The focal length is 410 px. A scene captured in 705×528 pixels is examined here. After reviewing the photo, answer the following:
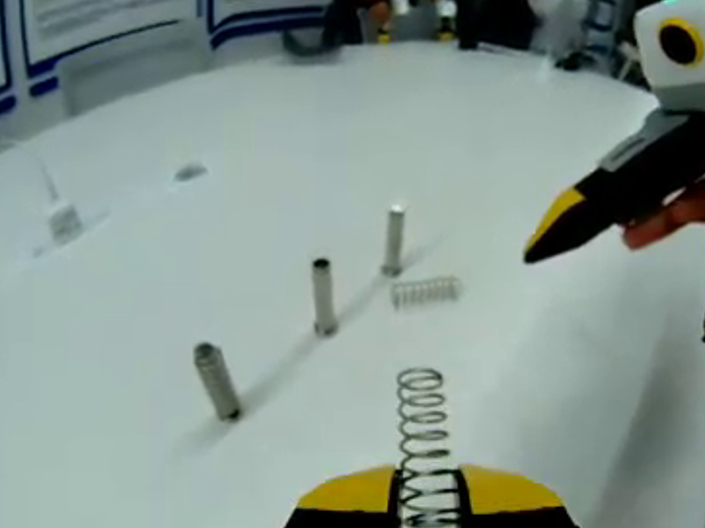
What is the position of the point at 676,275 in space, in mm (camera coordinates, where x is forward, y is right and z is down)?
(325, 326, 10)

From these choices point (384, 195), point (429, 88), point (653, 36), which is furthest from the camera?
point (429, 88)

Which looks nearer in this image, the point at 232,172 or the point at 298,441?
the point at 298,441

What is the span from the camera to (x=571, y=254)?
35.1cm

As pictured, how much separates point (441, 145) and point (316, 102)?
27.2 centimetres

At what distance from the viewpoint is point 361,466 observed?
0.663ft

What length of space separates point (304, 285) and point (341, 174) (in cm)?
19.1

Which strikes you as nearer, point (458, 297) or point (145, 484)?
point (145, 484)

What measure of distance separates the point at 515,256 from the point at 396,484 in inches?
11.59

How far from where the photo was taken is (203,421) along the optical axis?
22.3 centimetres

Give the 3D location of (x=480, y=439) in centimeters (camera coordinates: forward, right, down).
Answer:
(21.1, 7.0, 10.0)

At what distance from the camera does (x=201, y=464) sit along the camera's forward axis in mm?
200

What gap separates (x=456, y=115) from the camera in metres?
0.66

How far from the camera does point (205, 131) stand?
1.937 ft

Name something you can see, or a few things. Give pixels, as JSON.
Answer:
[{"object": "spring", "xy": [423, 423]}]

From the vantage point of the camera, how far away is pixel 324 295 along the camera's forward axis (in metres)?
0.26

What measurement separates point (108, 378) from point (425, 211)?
32.0cm

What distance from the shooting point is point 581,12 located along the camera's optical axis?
2.23 meters
